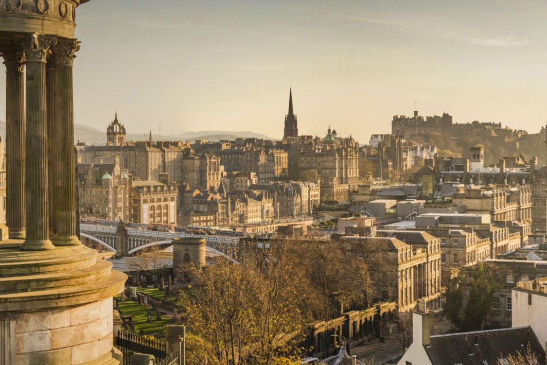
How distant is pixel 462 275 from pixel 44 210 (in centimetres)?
6682

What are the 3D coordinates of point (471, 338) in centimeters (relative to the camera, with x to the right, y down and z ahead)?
(958, 759, 4180)

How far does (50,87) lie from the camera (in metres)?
17.9

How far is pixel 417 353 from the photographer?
134 ft

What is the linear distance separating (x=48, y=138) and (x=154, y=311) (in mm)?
56922

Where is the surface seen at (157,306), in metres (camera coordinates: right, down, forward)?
(-10.69, 11.40, 77.93)

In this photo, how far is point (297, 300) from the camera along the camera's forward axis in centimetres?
6228

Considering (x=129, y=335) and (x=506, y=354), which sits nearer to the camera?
(x=129, y=335)

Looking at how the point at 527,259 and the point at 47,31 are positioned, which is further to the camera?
the point at 527,259

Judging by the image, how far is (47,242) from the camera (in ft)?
53.4

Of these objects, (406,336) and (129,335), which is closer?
(129,335)

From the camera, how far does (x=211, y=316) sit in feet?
109

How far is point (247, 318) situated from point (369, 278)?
46.3 m

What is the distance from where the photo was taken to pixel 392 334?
2972 inches

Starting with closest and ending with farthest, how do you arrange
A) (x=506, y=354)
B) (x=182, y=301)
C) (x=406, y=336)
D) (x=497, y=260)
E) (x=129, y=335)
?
(x=129, y=335)
(x=506, y=354)
(x=182, y=301)
(x=406, y=336)
(x=497, y=260)

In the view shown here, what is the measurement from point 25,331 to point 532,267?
204 feet

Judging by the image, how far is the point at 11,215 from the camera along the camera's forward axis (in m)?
18.9

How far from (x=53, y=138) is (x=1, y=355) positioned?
15.8 feet

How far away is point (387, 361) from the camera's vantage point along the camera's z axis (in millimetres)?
60161

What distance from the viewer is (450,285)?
255 ft

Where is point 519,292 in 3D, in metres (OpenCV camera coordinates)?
(12.87, 5.79, 45.29)

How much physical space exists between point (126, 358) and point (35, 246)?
436 centimetres

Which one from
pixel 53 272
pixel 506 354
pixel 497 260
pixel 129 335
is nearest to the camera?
pixel 53 272
